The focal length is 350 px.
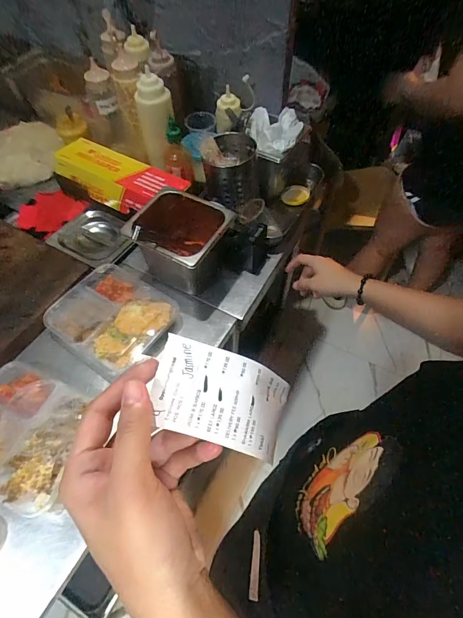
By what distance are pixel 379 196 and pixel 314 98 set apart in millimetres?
656

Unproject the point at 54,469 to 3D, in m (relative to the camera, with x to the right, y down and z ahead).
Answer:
(-0.267, 0.242, 0.535)

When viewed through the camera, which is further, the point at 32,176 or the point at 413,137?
the point at 413,137

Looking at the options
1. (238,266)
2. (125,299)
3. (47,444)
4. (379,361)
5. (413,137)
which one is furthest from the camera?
(379,361)

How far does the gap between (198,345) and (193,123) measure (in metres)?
0.774

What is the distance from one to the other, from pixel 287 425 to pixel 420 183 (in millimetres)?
1082

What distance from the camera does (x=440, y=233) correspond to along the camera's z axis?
4.240 feet

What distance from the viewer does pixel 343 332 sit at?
1523mm

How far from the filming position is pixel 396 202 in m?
1.312

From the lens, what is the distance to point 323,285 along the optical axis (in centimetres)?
57.7

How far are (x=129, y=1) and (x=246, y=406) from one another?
960 millimetres

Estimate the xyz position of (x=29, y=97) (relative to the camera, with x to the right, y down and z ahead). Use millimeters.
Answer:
(-586, -613, 1027)

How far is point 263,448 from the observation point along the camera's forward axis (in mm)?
218

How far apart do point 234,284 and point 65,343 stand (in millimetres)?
360

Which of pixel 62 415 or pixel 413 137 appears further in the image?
pixel 413 137

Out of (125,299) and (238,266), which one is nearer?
(125,299)

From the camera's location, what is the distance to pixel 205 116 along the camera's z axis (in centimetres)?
83.0

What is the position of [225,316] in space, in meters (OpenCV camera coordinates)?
(-0.012, 0.015, 0.733)

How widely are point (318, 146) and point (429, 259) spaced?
32.82 inches

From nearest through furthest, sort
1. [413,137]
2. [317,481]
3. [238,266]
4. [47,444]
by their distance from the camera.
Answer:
[317,481] < [47,444] < [238,266] < [413,137]

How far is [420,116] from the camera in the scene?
3.343 feet

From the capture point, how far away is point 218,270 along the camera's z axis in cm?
78.3

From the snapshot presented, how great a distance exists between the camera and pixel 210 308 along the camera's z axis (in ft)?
2.445
